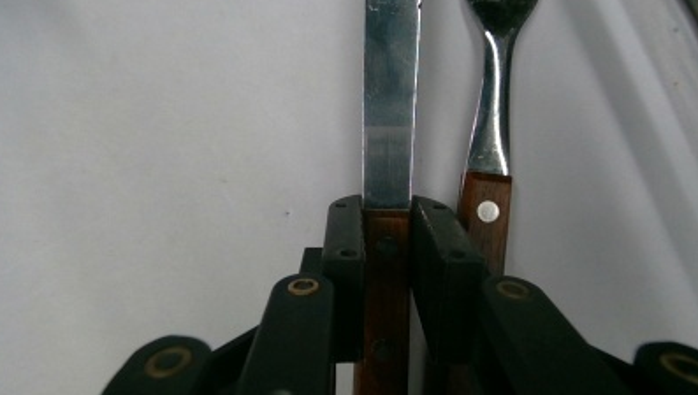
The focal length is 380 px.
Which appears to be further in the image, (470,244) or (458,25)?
(458,25)

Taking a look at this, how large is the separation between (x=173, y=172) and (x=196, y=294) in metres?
0.037

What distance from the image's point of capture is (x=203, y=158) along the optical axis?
0.113 m

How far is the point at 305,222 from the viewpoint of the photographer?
0.111 m

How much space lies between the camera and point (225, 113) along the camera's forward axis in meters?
0.112

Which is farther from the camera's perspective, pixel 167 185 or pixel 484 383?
pixel 167 185

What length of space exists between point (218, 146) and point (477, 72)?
7.8cm

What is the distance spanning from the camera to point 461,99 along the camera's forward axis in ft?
0.360

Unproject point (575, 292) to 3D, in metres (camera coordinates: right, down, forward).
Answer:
(0.065, 0.027, 0.109)

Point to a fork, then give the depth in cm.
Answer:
(489, 127), 10.9 cm

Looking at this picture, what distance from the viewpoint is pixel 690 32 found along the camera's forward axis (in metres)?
0.107

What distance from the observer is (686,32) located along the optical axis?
0.107 meters

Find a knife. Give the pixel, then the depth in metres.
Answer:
[392, 120], 0.088 metres

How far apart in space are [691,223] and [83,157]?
0.178 meters

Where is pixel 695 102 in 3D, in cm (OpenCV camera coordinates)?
(9.7, -2.7, 10.7)

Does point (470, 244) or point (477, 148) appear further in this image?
point (477, 148)

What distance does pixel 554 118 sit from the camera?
4.29 inches

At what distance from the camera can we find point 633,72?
0.355 feet
